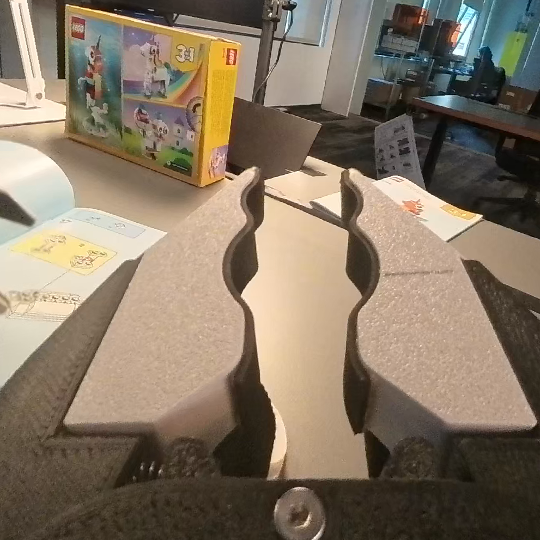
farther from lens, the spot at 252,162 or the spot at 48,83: the spot at 48,83
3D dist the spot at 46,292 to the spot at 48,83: 62.2 centimetres
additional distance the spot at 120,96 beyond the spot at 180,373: 37.0 centimetres
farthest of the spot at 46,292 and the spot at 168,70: the spot at 168,70
